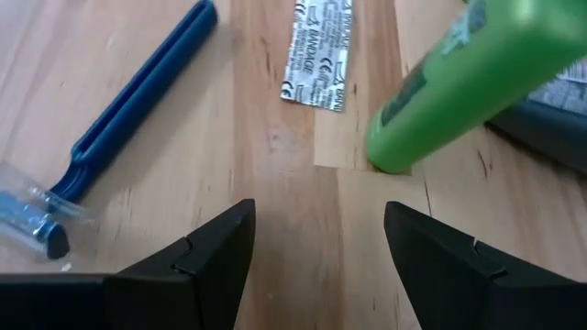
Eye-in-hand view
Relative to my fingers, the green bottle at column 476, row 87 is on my right.
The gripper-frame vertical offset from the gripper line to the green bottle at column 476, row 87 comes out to 0.049 meters up.
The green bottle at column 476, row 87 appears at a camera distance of 0.072 meters.
